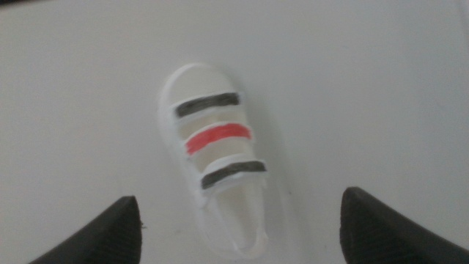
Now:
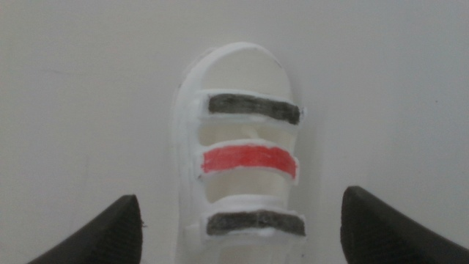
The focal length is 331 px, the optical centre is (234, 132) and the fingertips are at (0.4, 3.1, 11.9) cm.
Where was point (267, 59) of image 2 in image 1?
[204, 70]
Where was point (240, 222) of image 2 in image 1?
[220, 175]
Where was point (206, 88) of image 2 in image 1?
[172, 103]
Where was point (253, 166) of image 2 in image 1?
[218, 139]
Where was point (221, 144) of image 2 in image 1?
[194, 134]
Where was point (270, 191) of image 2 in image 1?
[236, 151]
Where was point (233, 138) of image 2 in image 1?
[201, 128]
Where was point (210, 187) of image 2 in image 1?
[198, 163]
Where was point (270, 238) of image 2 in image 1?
[242, 178]
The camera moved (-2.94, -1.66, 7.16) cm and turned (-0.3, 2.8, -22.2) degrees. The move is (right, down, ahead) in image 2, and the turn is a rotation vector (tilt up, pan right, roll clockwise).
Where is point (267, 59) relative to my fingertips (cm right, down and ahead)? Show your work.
Match in image 1: (204, 70)
Lens distortion: small
Corrected for the turn = (204, 70) rotated by (0.3, -2.8, 22.2) degrees = (214, 58)
Shift in x = 214 − 267 = -53 px
Pixels from centre = 214 − 234 = -20 px
Depth = (focal length × move right − pixels from centre × move ahead) / shift = (331 × (-2.94) − (-20) × 7.16) / (-53) = (-973.14 − (-143.2)) / (-53) = -829.94 / (-53) = 15.7 cm
Right of the camera = (x − centre x) × depth / focal length = (267 − 234) × 15.7 / 331 = 1.6 cm
Down from the camera = (y − centre y) × depth / focal length = (59 − 132) × 15.7 / 331 = -3.5 cm
Offset = (right, down, depth) − fingertips = (1.6, -3.5, 15.7) − (0.4, 3.1, 11.9) = (1.2, -6.6, 3.8) cm
Between the fingers? no
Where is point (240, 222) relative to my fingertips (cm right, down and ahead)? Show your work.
Match in image 1: (220, 175)
Lens distortion: small
Corrected for the turn = (220, 175) rotated by (0.3, -2.8, 22.2) degrees = (189, 162)
Shift in y = 162 − 222 = -60 px
Pixels from centre = 162 − 132 = 30 px
Depth = (focal length × move down − pixels from centre × move ahead) / shift = (331 × (-1.66) − 30 × 7.16) / (-60) = (-549.46 − 214.8) / (-60) = -764.26 / (-60) = 12.7 cm
Right of the camera = (x − centre x) × depth / focal length = (240 − 234) × 12.7 / 331 = 0.2 cm
Down from the camera = (y − centre y) × depth / focal length = (222 − 132) × 12.7 / 331 = 3.5 cm
Offset = (right, down, depth) − fingertips = (0.2, 3.5, 12.7) − (0.4, 3.1, 11.9) = (-0.2, 0.4, 0.8) cm
Between the fingers? maybe
